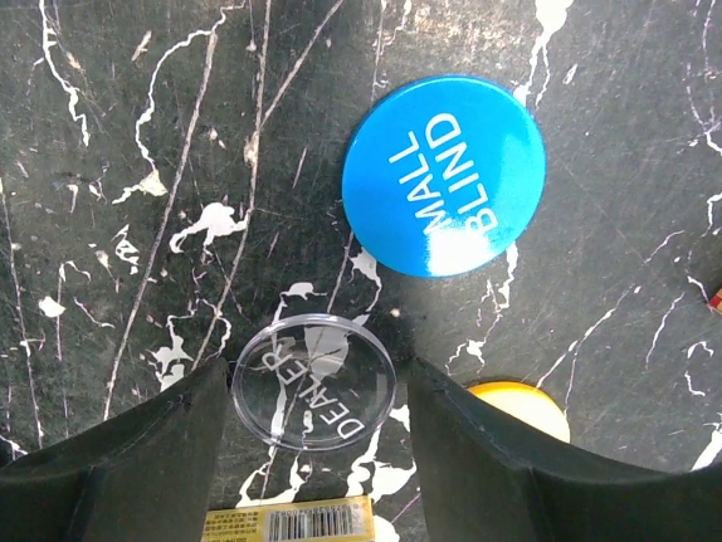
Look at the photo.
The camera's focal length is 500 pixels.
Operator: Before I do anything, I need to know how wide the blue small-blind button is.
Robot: 5.0 cm
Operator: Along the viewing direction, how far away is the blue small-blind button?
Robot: 12.0 cm
